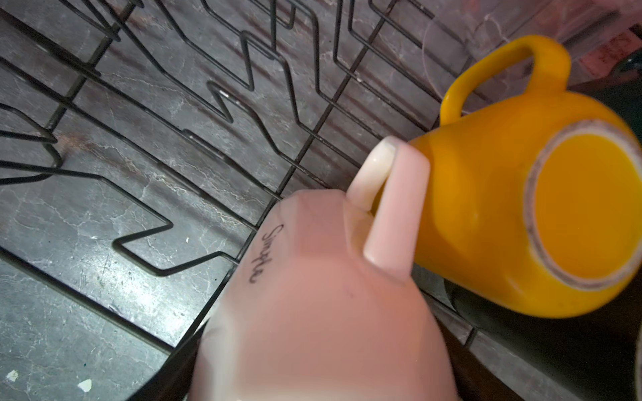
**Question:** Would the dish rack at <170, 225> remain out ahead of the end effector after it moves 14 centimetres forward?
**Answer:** no

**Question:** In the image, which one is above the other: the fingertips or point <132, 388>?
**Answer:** In the image, the fingertips are above point <132, 388>.

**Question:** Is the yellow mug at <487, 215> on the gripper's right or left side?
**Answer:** Easy: right.

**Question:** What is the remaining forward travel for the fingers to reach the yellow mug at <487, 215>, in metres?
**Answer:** I'd say 0.005 metres.

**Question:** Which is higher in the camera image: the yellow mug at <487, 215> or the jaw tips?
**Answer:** The yellow mug at <487, 215> is higher in the camera image.

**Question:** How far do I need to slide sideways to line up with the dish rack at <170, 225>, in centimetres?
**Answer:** For the dish rack at <170, 225>: 11.2 centimetres to the left.

